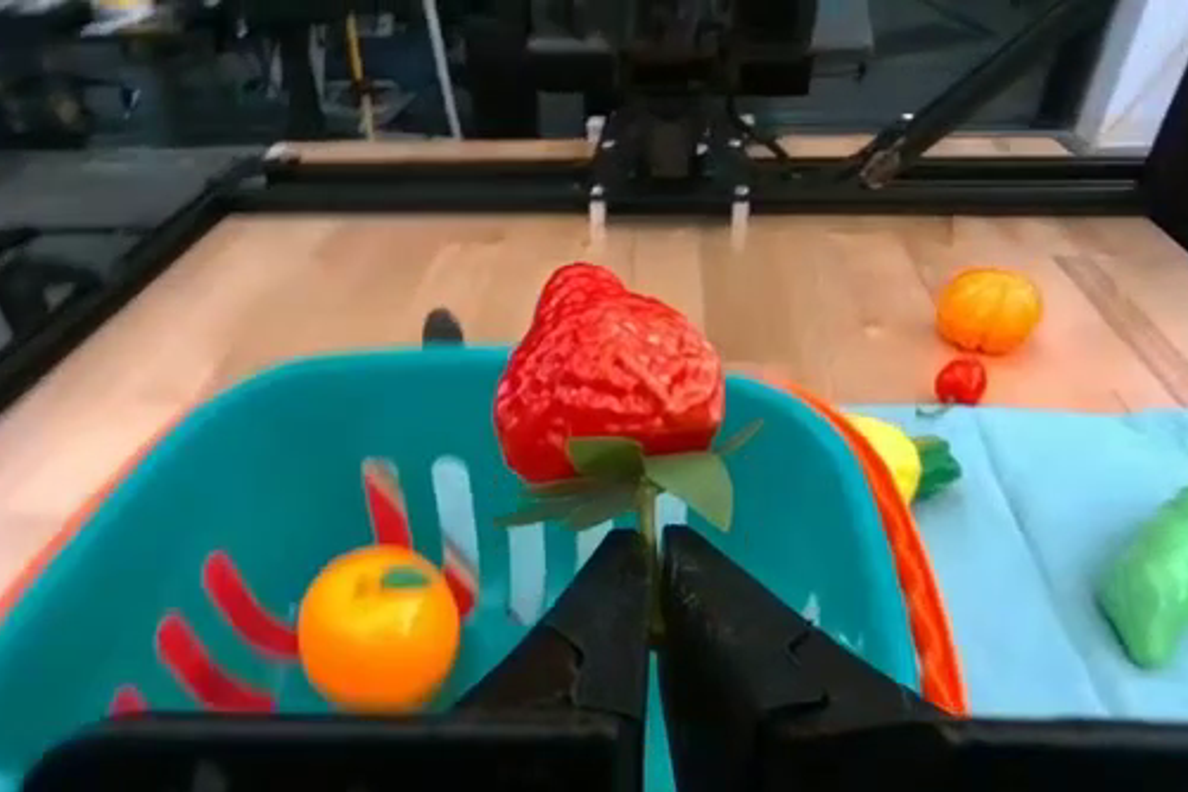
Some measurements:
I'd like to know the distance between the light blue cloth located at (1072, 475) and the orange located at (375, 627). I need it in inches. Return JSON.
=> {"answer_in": 12.0}
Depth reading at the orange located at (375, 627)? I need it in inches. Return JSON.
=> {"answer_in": 9.4}
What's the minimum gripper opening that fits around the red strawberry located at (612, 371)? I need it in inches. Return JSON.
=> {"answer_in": 1.3}
